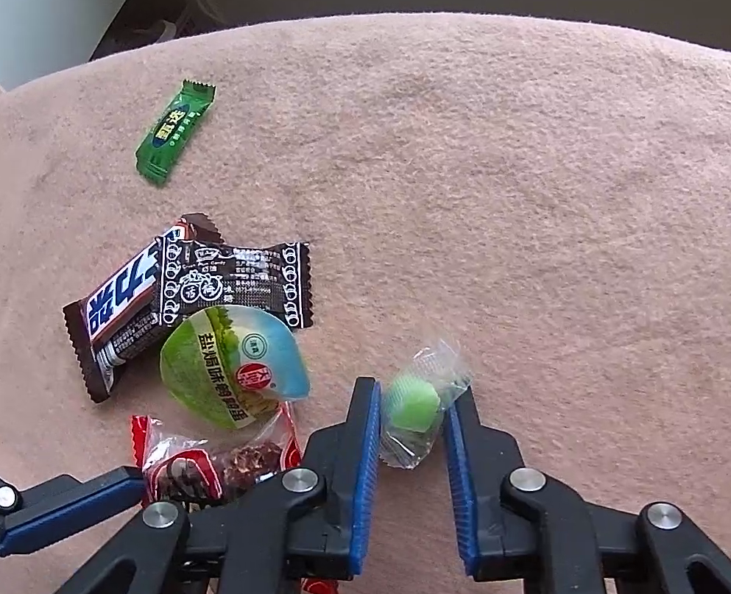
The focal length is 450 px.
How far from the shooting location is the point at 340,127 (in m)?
0.154

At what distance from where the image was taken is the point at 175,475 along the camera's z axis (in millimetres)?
116

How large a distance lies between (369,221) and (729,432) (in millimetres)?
132

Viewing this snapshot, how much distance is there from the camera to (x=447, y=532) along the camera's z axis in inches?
4.60

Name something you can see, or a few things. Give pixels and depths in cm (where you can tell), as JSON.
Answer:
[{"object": "black-wrapped candy", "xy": [233, 280], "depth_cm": 13.6}, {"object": "small green packet", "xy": [176, 129], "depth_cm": 17.3}, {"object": "clear wrapper", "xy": [413, 414]}]

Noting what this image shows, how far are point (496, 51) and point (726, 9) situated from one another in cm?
62.6

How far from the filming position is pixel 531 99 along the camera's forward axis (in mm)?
137

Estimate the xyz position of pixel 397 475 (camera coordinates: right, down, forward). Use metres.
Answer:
(0.009, 0.052, 0.125)

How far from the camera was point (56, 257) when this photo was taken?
187 mm

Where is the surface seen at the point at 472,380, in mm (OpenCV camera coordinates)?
(30, 24, 125)

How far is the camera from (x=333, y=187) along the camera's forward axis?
150 millimetres

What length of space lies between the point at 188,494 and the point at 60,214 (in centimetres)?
16.3

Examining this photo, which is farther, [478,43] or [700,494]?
[478,43]

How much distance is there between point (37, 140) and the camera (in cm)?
21.9

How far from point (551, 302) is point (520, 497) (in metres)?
0.066

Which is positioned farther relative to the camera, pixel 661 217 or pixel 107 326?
pixel 107 326

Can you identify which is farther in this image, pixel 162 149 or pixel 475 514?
pixel 162 149

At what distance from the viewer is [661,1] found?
1.458 feet
